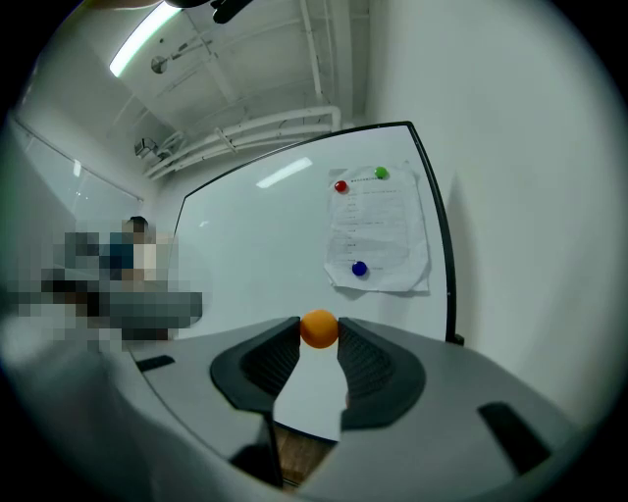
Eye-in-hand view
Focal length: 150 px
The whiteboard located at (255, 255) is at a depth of 39 cm.
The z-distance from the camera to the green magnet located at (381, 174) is 31 cm.
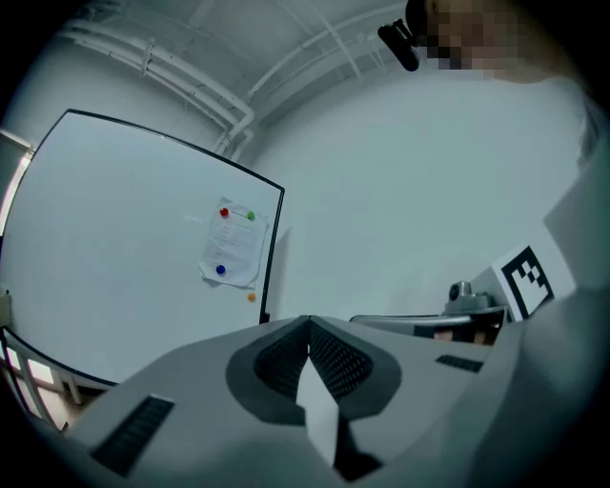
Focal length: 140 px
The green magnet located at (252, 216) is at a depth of 54 cm.
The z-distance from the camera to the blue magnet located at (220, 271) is 43 cm.
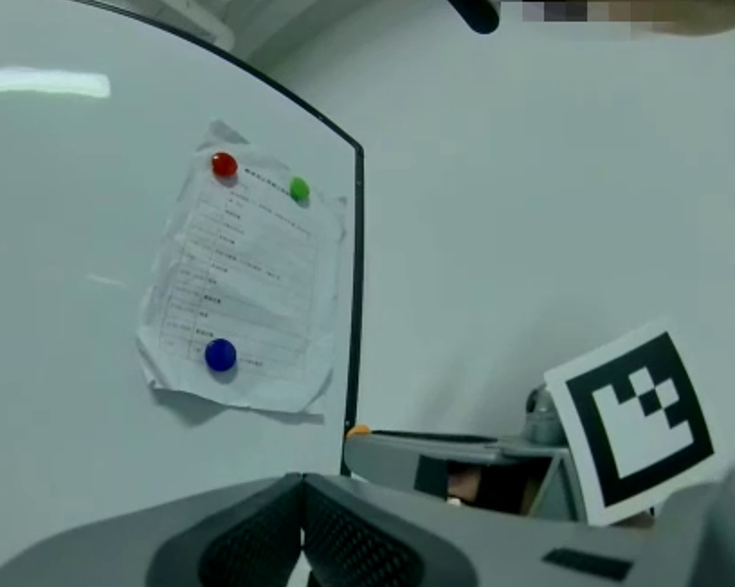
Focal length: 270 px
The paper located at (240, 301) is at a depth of 24 cm.
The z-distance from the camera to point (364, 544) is 6 cm.
